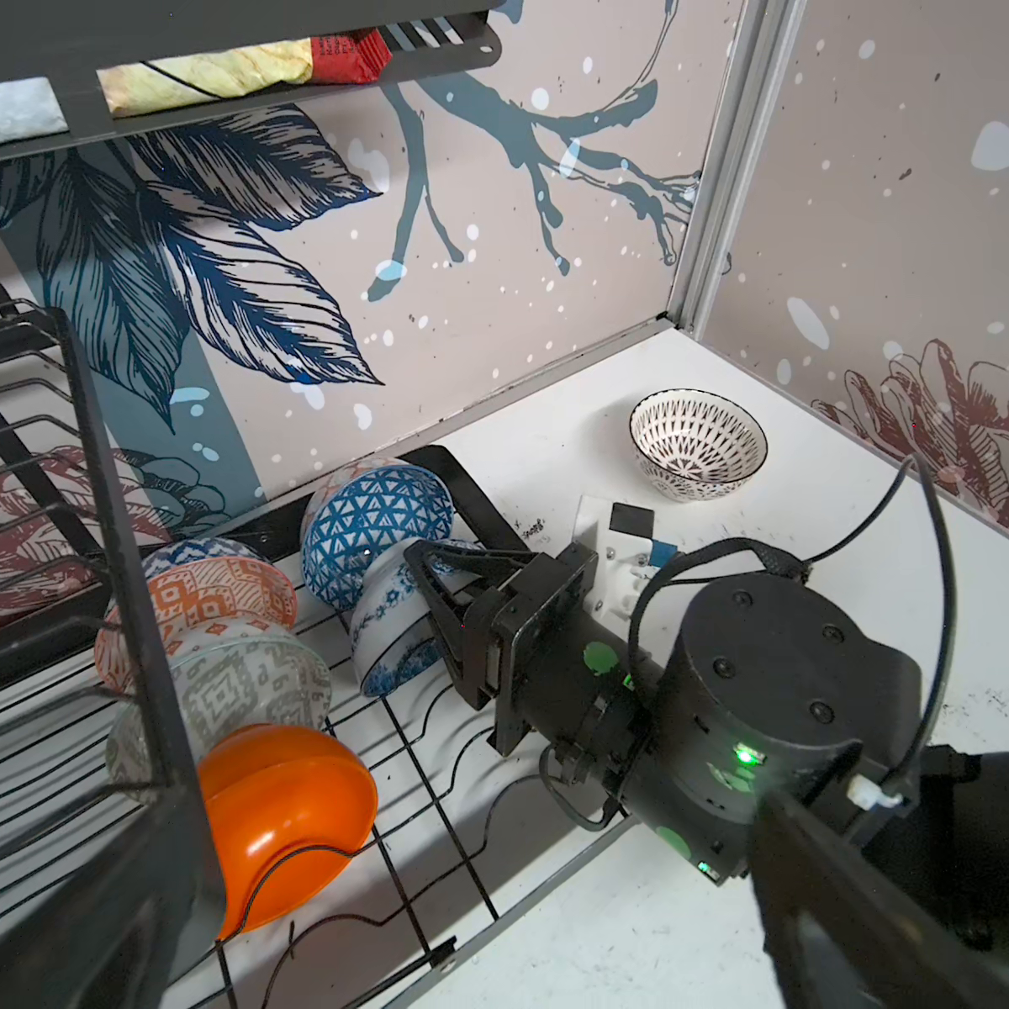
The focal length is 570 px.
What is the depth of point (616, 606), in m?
0.300
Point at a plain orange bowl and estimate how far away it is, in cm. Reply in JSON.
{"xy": [289, 789], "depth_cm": 29.2}
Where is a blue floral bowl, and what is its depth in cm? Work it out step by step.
Pixel: (390, 506)
Endpoints: (305, 579), (438, 479)
Apparent span = sqrt((438 - 305)**2 + (579 - 479)**2) = 166 px
Real span ~ 11.0 cm
Depth = focal length * real span / apparent span = 570 * 11.0 / 166 = 37.8 cm
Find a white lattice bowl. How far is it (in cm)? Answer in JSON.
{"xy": [699, 439], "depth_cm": 53.9}
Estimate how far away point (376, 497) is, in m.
0.374
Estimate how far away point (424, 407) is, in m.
0.607
